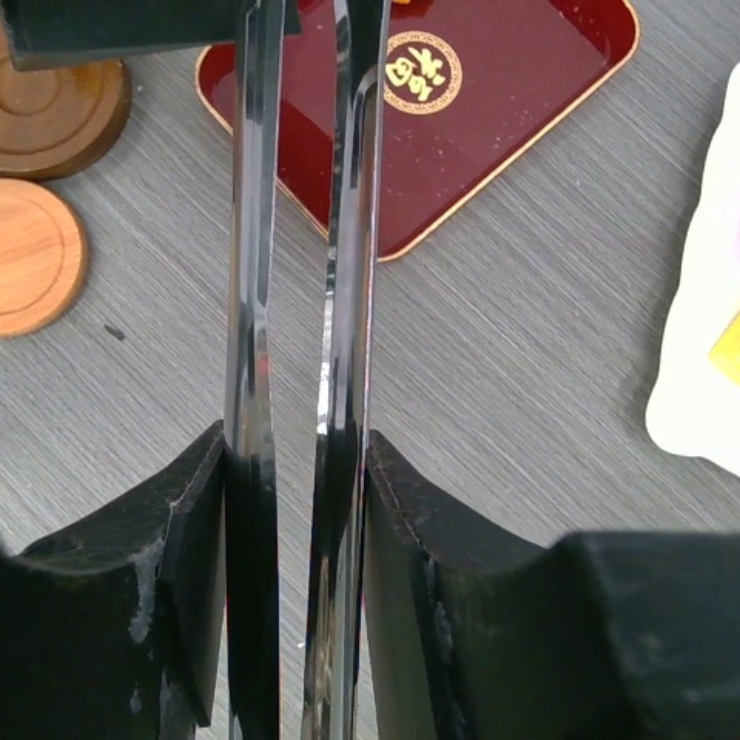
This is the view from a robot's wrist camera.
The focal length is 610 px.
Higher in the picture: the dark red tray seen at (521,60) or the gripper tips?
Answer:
The dark red tray seen at (521,60) is higher in the picture.
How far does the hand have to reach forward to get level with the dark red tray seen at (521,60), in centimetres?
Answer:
About 30.6 cm along the axis.
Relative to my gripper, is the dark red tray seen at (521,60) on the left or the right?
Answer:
Right, as far as I can tell.
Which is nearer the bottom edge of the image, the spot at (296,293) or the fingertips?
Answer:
The fingertips are nearer the bottom of the image than the spot at (296,293).
